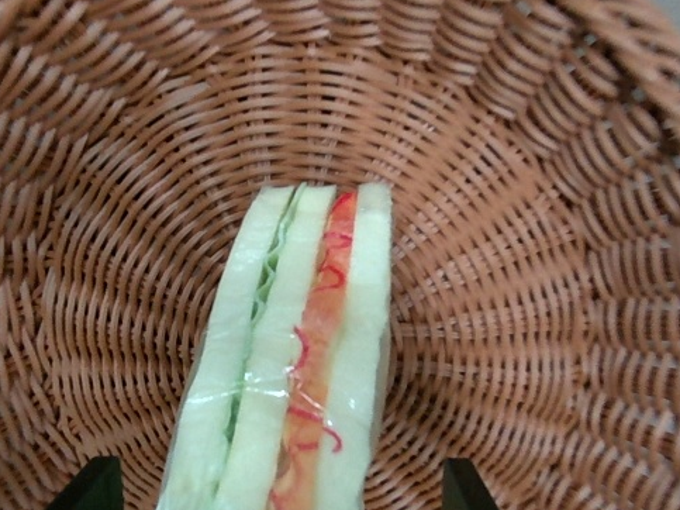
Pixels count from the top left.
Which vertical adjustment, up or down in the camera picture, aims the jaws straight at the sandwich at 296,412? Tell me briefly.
In the picture, up.
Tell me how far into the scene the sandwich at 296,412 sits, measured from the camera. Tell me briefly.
Around 13.7 cm.
